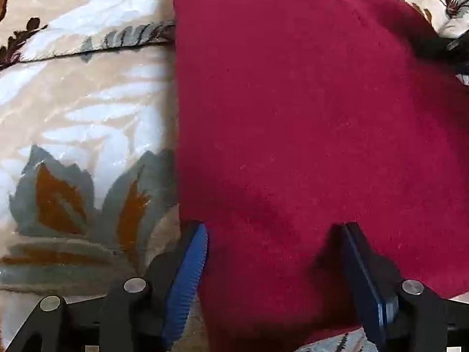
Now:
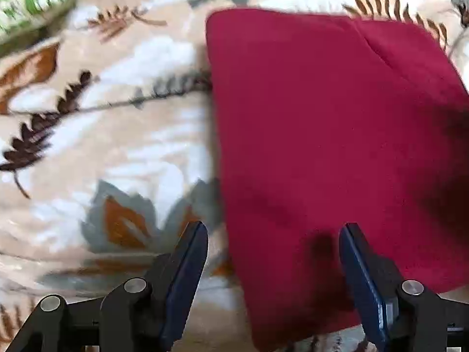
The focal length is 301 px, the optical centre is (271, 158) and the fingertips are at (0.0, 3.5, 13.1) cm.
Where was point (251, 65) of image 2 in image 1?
[223, 18]
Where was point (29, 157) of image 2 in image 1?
out of view
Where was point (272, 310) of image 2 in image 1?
[243, 313]
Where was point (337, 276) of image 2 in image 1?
[321, 276]
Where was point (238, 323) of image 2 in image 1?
[194, 329]
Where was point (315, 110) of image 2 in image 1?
[297, 77]
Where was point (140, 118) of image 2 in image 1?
[86, 73]
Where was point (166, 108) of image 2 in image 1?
[117, 62]
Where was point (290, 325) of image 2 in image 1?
[265, 331]
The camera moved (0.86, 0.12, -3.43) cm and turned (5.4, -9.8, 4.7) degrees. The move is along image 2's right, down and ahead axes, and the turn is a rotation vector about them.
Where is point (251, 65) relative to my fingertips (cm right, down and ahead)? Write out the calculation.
In image 1: (223, 18)
Lens distortion: too large to triangulate
Depth ~ 20.6 cm
Right of the camera ~ -1.4 cm
Down from the camera ~ -6.6 cm
From the fingertips = (right, down, depth) - fingertips = (-1.4, -6.6, 20.6) - (0.0, 3.5, 13.1) = (-1.4, -10.1, 7.5) cm
If I closed now, would that point be between the fingertips? no
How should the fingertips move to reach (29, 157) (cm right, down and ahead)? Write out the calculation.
In image 1: out of view, so can't triangulate
Depth ~ 21.3 cm
Right of the camera ~ -22.6 cm
Down from the camera ~ -0.1 cm
From the fingertips = (right, down, depth) - fingertips = (-22.6, -0.1, 21.3) - (0.0, 3.5, 13.1) = (-22.6, -3.6, 8.2) cm
If I closed now, would that point be between the fingertips? no
